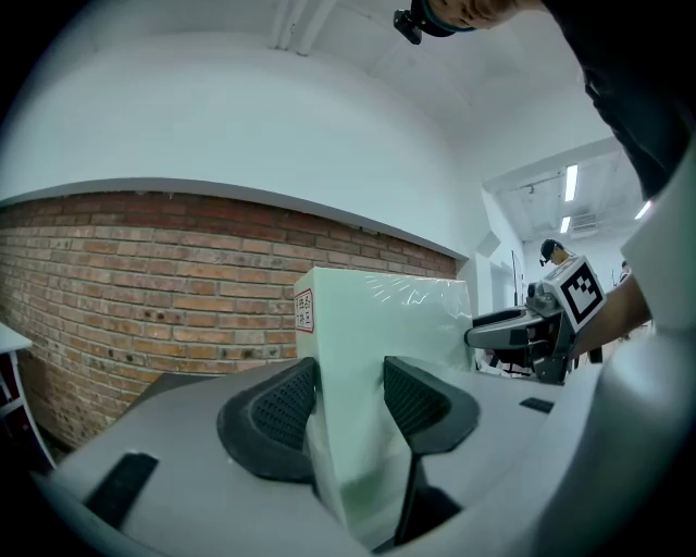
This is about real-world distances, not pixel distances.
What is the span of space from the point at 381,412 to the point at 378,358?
45mm

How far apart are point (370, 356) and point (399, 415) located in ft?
0.15

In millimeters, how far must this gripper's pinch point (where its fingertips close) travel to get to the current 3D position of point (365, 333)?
14

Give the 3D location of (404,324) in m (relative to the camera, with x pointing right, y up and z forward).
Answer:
(0.045, -0.039, 0.128)

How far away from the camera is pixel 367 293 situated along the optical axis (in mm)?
119

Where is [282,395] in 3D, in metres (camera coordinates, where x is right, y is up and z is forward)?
(-0.034, -0.061, 0.070)

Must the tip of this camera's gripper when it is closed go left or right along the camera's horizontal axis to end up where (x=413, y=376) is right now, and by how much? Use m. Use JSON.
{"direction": "right", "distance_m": 0.028}

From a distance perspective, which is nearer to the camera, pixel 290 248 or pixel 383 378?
pixel 383 378

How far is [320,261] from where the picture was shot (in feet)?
2.35

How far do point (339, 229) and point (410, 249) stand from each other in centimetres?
51.4

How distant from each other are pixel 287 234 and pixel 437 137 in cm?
195.7

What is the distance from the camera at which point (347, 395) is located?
0.10 meters

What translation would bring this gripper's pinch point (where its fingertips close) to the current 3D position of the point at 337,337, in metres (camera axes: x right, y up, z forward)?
(-0.015, 0.012, -0.003)

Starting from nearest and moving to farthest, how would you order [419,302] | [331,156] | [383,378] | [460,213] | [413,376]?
[413,376]
[383,378]
[419,302]
[331,156]
[460,213]

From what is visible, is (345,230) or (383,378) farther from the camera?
(345,230)

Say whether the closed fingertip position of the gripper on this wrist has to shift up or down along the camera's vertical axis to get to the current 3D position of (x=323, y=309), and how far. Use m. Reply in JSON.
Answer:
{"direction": "up", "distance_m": 0.032}

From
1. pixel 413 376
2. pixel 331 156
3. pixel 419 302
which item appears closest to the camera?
pixel 413 376

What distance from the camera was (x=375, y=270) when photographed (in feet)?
2.84

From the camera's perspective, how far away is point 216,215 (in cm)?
51.5

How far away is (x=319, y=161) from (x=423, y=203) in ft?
2.25

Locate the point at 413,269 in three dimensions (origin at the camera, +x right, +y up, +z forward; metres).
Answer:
(0.422, 0.053, 1.023)

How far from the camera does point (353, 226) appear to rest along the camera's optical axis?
0.82m

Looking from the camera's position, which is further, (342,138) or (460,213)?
(460,213)

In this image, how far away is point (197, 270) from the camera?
0.47 meters

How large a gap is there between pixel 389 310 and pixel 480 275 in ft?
4.97

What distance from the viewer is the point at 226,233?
0.53 m

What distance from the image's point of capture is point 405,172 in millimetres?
888
